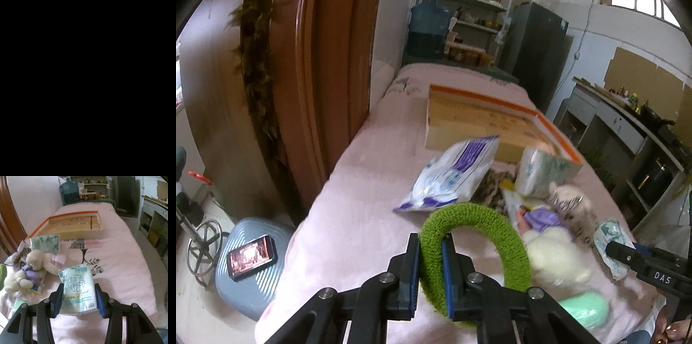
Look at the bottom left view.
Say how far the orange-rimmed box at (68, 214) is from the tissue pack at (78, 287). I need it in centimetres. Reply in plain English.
About 42.5 centimetres.
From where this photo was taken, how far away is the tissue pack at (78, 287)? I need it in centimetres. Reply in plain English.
The depth is 10.4 centimetres.
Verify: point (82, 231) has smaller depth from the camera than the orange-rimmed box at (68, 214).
yes
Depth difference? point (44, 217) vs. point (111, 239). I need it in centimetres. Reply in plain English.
Looks like 28.9 centimetres.
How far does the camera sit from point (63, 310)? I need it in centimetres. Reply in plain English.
Maybe 8.3 centimetres.
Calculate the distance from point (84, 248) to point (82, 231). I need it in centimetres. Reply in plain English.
I'd say 5.7 centimetres.
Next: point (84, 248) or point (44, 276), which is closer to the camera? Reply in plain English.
Point (44, 276) is nearer.
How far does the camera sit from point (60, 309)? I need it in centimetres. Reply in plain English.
The camera is 7.7 centimetres from point (60, 309).
